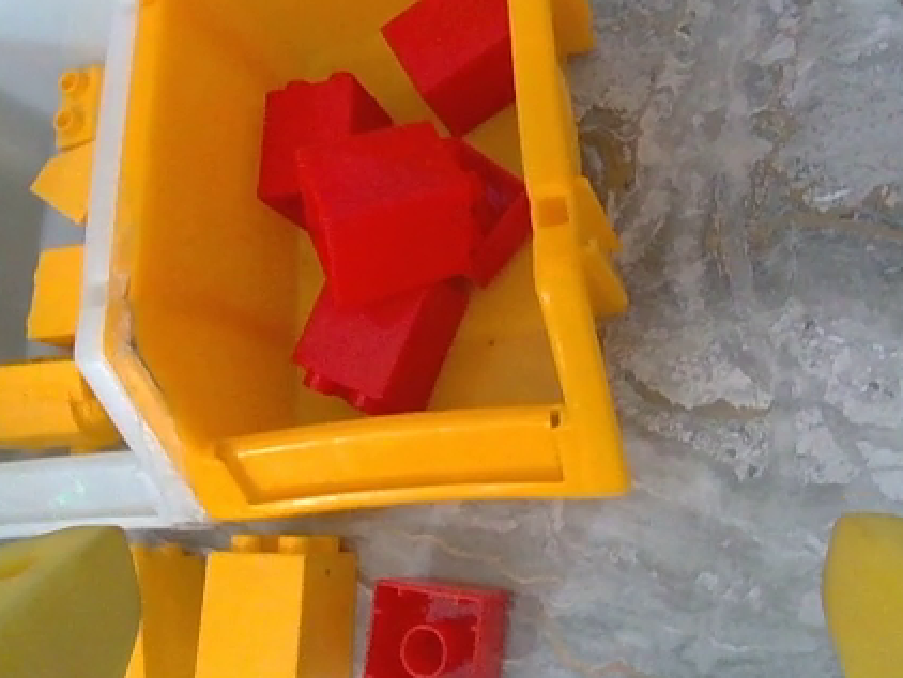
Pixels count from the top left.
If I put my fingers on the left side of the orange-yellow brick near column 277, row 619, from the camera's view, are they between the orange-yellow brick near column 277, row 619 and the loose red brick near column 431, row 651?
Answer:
no
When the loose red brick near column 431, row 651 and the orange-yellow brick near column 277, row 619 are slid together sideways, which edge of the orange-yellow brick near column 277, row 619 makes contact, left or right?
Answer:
right
